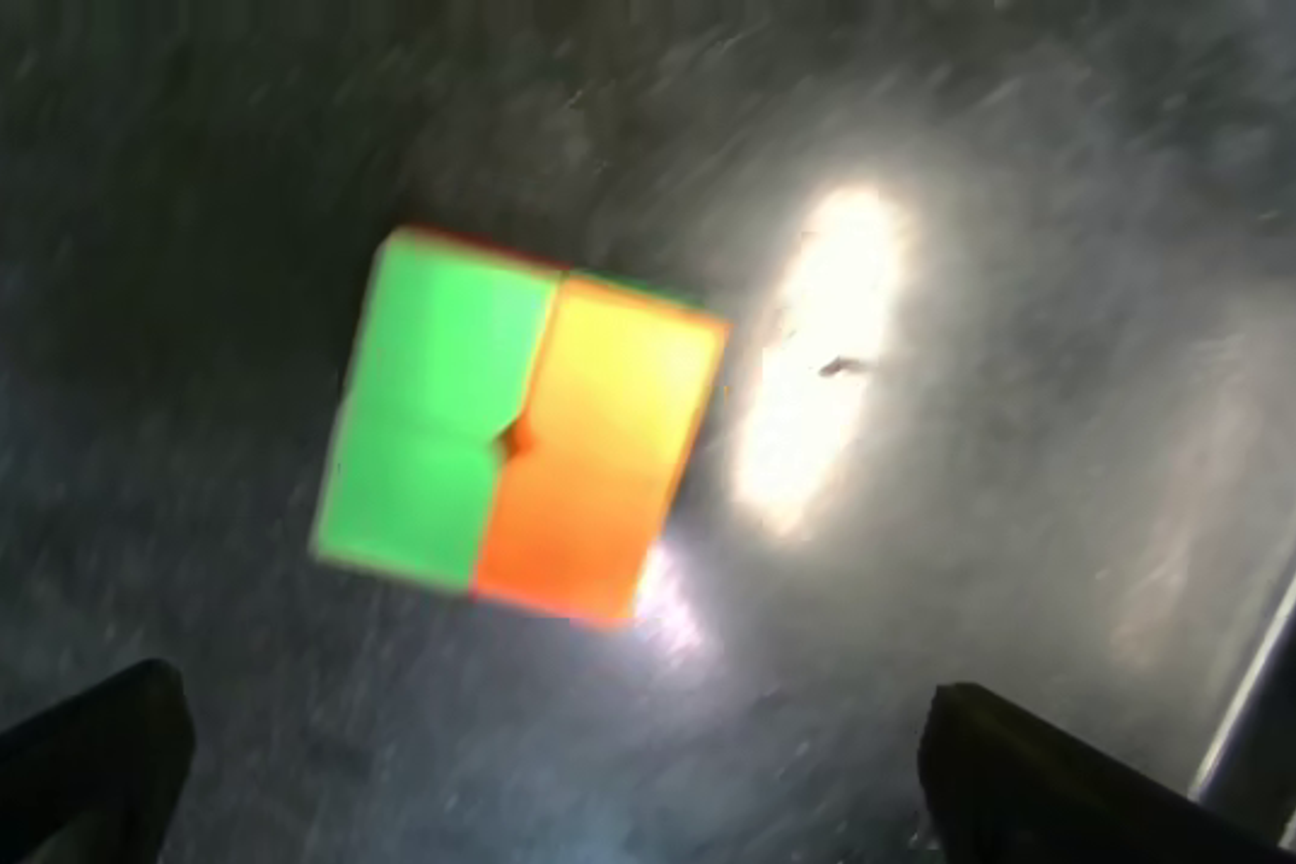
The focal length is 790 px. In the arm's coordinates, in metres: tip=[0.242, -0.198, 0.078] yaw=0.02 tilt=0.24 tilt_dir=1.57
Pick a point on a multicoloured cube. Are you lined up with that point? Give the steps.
Multicoloured cube: at (517, 452)
Going straight down, the gripper lands at: (569, 567)
Error right in the image ≈ -0.009 m
Error up in the image ≈ 0.019 m
Image right, in the arm's axes = (cos(yaw), sin(yaw)) = (cos(0.02), sin(0.02)) = (1.000, 0.020)
Image up, in the arm's axes = (-sin(yaw), cos(yaw)) = (-0.020, 1.000)
Move = error right * image right + error up * image up = -0.009 * (1.000, 0.020) + 0.019 * (-0.020, 1.000) = (-0.009, 0.019) m
Goal = tip + move = (0.242, -0.198) + (-0.009, 0.019) = (0.233, -0.179) m
Distance to move = sqrt((-0.009)^2 + 0.019^2) = 0.021 m
Lined up (within 0.02 m)? 0.021 >= 0.02, so no
